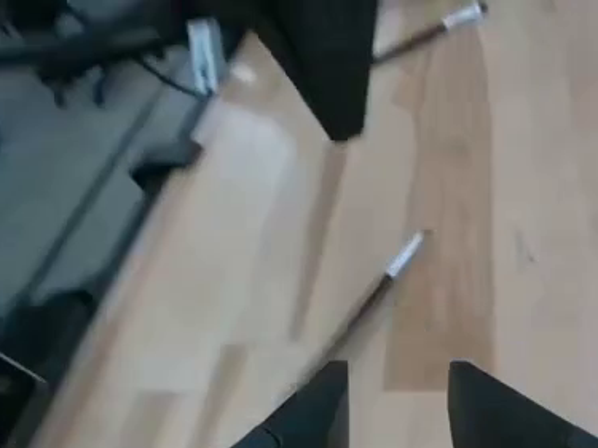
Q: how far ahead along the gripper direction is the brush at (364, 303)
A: 5 inches
